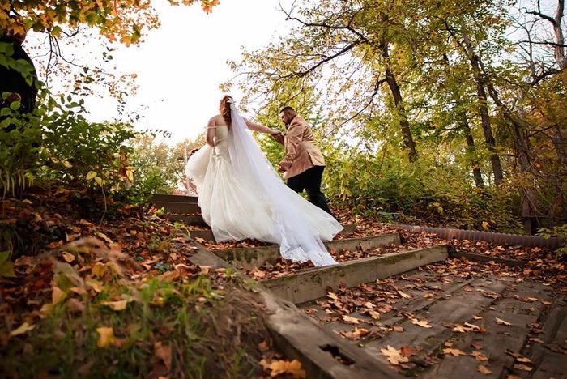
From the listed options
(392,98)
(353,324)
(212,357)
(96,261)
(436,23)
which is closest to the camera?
(212,357)

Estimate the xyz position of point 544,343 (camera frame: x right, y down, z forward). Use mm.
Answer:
(2020, 1193, 2438)

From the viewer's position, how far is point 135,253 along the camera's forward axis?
2516 millimetres

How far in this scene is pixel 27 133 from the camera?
2234 millimetres

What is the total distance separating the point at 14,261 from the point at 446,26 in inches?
375

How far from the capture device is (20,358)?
1147 millimetres

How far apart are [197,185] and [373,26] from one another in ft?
19.4

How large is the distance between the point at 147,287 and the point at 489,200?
992 cm

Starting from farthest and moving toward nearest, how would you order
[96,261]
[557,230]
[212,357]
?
[557,230] > [96,261] > [212,357]

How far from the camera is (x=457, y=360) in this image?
208 centimetres

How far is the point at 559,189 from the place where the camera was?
19.3 ft

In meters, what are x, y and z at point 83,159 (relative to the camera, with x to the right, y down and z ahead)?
(-1.77, -0.26, 2.79)

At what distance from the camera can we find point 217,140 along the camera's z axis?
4695 mm

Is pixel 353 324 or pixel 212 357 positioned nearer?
pixel 212 357

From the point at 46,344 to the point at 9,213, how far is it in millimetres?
1485

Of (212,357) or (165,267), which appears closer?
(212,357)

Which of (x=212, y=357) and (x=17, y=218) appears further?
(x=17, y=218)

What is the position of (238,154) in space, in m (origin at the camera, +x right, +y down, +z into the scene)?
(-0.64, -0.50, 4.50)

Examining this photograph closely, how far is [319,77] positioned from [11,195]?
9440mm

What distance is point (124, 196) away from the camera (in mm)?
3193

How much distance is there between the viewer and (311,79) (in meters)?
10.4

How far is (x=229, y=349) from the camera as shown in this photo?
1499mm

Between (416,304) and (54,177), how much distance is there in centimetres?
366
